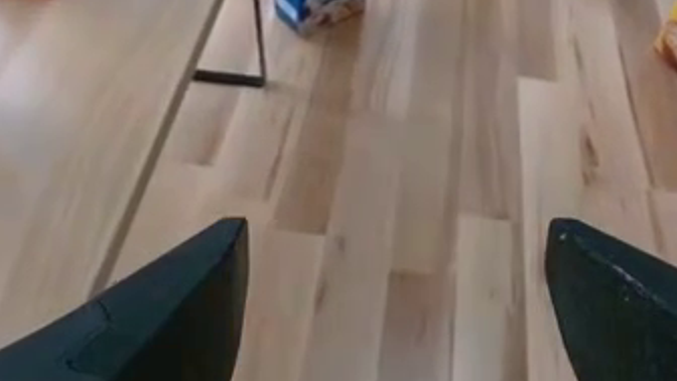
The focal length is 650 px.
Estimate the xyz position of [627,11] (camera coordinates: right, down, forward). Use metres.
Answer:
(0.268, -0.166, 0.588)

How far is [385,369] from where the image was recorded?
0.39m

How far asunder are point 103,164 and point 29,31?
0.357 ft

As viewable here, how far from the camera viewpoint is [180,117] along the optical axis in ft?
1.66

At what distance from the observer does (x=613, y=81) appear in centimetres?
53.4

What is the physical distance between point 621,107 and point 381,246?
236 mm

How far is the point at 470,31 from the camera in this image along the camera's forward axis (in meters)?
0.57

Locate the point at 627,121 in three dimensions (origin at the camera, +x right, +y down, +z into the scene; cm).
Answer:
(22.8, -5.4, 50.9)

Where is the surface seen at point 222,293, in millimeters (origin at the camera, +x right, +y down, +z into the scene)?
(-16, 14, 91)

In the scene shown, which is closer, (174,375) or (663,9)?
(174,375)

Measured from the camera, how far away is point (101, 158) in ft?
0.97

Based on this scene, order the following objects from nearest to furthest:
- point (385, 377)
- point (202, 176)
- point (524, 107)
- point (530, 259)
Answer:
1. point (385, 377)
2. point (530, 259)
3. point (202, 176)
4. point (524, 107)

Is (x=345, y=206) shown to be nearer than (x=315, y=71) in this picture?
Yes

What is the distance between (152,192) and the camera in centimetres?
46.7

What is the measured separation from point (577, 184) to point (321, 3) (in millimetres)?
254

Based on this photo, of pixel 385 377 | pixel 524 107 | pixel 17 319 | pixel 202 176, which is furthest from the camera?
pixel 524 107

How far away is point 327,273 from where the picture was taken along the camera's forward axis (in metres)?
0.43

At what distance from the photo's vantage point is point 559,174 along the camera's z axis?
477 millimetres

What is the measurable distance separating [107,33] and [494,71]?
321 millimetres

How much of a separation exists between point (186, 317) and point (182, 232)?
0.38m

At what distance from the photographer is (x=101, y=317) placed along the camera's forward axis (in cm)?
7.2

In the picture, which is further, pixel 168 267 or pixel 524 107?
pixel 524 107

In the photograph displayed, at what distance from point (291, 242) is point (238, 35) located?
21.7 cm
